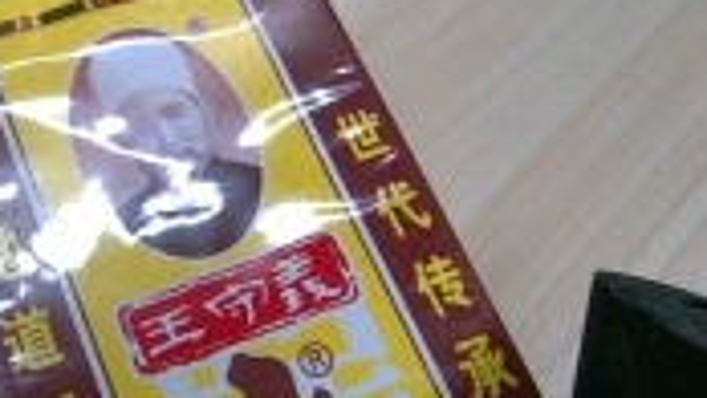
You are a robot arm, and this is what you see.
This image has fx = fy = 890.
Query: Report the depth value at the spot at pixel (266, 18).
a) 7.3 cm b) 12.1 cm
Result: b
Query: Distance between the spot at pixel (554, 160) and the spot at pixel (266, 18) please
a) 9.5 cm b) 5.8 cm
Result: b
Query: What's the z-distance of the spot at pixel (306, 257) from the camera?
a) 6.8 cm b) 10.7 cm
Result: b
Query: Give the depth of the spot at pixel (554, 160) relative to the camera.
a) 22.0 cm b) 15.4 cm
Result: b
Query: How far into the scene is the spot at pixel (91, 75), counting from the camera?
a) 11.1 cm b) 23.5 cm
Result: a
Query: Say the depth of the spot at pixel (75, 237).
a) 5.2 cm b) 10.1 cm c) 2.6 cm d) 19.8 cm
Result: b
Query: Between the spot at pixel (262, 62) and the spot at pixel (306, 257), what's the distance?
a) 5.2 cm b) 2.8 cm
Result: b
